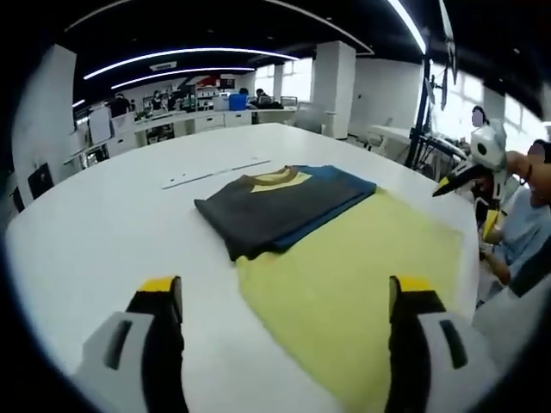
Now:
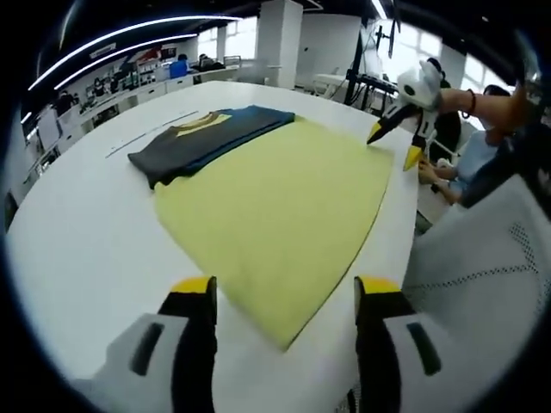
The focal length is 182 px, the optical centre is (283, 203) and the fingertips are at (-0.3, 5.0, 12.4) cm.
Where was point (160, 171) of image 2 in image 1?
[245, 242]
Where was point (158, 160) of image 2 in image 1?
[236, 221]
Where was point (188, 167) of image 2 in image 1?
[277, 243]
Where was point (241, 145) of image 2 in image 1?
[330, 221]
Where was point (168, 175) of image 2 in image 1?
[255, 249]
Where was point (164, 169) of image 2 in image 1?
[249, 239]
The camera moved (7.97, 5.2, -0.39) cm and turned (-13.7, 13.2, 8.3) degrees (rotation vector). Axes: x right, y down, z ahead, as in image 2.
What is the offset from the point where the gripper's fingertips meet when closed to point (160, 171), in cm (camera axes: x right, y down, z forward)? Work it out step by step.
Same point in image 1: (245, 242)
Lens distortion: too large to triangulate
Estimated depth ≈ 22.0 cm
Right of the camera ≈ -18.1 cm
Down from the camera ≈ -4.7 cm
Offset = (right, down, depth) - fingertips = (-18.1, -4.7, 22.0) - (-0.3, 5.0, 12.4) = (-17.8, -9.7, 9.6) cm
Between the fingers? no
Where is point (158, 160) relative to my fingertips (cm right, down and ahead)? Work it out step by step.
Same point in image 1: (236, 221)
Lens distortion: too large to triangulate
Estimated depth ≈ 24.6 cm
Right of the camera ≈ -20.9 cm
Down from the camera ≈ -7.2 cm
Offset = (right, down, depth) - fingertips = (-20.9, -7.2, 24.6) - (-0.3, 5.0, 12.4) = (-20.6, -12.2, 12.2) cm
Between the fingers? no
